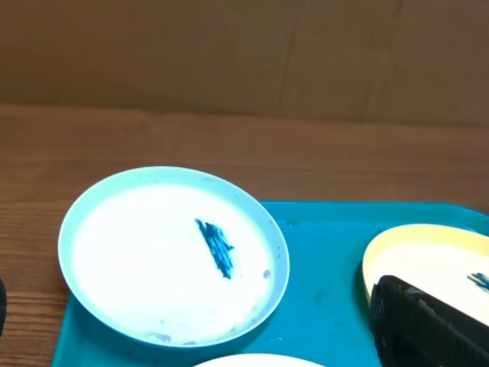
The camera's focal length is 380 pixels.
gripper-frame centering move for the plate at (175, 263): left by 11 mm, down by 141 mm
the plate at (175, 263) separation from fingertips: 221 mm
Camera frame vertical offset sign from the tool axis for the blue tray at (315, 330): down
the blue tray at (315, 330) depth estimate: 274 mm
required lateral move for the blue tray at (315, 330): right
